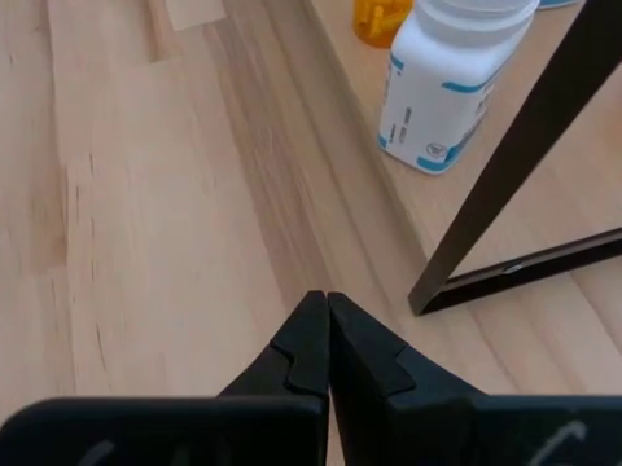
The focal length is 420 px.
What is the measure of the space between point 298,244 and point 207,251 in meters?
0.051

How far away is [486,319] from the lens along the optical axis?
21.2 cm

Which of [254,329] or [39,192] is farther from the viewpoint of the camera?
[39,192]

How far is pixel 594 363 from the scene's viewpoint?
0.201 m

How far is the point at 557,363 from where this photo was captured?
0.202m

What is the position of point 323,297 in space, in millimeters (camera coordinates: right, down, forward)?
(3, 16, 104)

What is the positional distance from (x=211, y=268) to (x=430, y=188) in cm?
12.1

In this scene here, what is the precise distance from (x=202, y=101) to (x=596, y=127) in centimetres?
22.6

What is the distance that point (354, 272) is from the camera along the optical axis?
0.225 metres

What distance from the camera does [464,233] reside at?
0.129 meters

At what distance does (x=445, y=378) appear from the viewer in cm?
6.4

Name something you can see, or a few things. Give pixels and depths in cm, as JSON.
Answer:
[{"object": "white bottle", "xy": [449, 78], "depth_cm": 14.5}]

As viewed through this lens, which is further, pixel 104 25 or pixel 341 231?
pixel 104 25

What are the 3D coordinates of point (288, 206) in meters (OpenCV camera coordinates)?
(-0.013, -0.015, 0.244)

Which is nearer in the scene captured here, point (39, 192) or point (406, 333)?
point (406, 333)

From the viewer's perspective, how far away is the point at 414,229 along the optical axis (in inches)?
7.35

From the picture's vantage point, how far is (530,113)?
3.27 inches

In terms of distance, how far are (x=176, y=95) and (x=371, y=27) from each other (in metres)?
0.138
